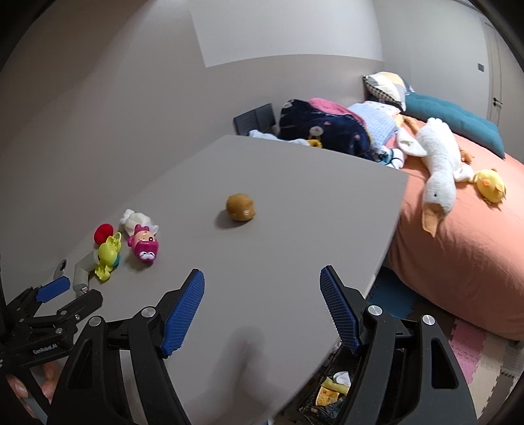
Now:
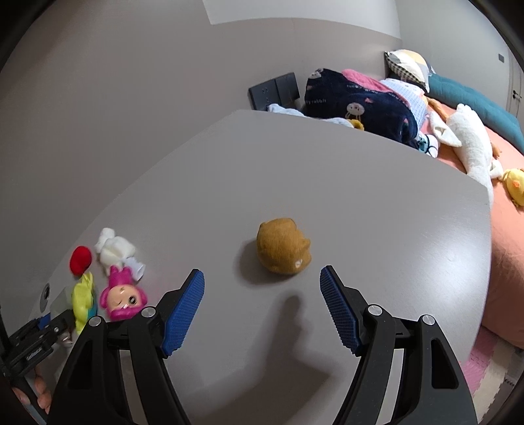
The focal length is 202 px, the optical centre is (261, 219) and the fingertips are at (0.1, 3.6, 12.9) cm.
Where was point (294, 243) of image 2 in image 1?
[243, 200]
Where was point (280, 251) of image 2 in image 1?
[235, 205]
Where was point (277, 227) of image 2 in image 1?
[236, 195]
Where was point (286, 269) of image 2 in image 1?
[240, 215]
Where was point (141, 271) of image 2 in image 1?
[155, 229]
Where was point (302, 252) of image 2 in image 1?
[248, 205]
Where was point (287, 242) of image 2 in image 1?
[239, 200]
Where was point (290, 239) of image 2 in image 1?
[241, 199]
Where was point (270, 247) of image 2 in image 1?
[231, 203]
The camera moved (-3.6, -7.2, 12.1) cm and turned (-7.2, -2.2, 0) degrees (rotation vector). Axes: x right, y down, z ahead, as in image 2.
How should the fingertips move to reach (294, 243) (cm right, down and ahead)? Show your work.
Same point in image 1: (243, 200)
Lens distortion: small
Corrected for the turn = (243, 200) rotated by (7.2, 2.2, 0) degrees = (251, 174)
Disparity in y = 174 − 243 = -69 px
Pixels from centre = 174 − 219 = -45 px
Depth = (focal length × move down − pixels from centre × move ahead) / disparity = (202 × (-7.2) − (-45) × 12.1) / (-69) = (-1454.4 − (-544.5)) / (-69) = -909.9 / (-69) = 13.2 cm
Right of the camera = (x − centre x) × depth / focal length = (294 − 261) × 13.2 / 202 = 2.2 cm
Down from the camera = (y − centre y) × depth / focal length = (243 − 219) × 13.2 / 202 = 1.6 cm
From the fingertips = (right, down, depth) − fingertips = (2.2, 1.6, 13.2) − (0.1, 3.6, 12.9) = (2.1, -2.0, 0.3) cm
If I closed now, would that point be between the fingertips? no
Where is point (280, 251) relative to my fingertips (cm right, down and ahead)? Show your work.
Same point in image 1: (235, 205)
Lens distortion: small
Corrected for the turn = (235, 205) rotated by (7.2, 2.2, 0) degrees = (242, 179)
Disparity in y = 179 − 251 = -72 px
Pixels from centre = 179 − 219 = -40 px
Depth = (focal length × move down − pixels from centre × move ahead) / disparity = (202 × (-7.2) − (-40) × 12.1) / (-72) = (-1454.4 − (-484)) / (-72) = -970.4 / (-72) = 13.5 cm
Right of the camera = (x − centre x) × depth / focal length = (280 − 261) × 13.5 / 202 = 1.3 cm
Down from the camera = (y − centre y) × depth / focal length = (251 − 219) × 13.5 / 202 = 2.1 cm
From the fingertips = (right, down, depth) − fingertips = (1.3, 2.1, 13.5) − (0.1, 3.6, 12.9) = (1.2, -1.5, 0.6) cm
If I closed now, would that point be between the fingertips? maybe
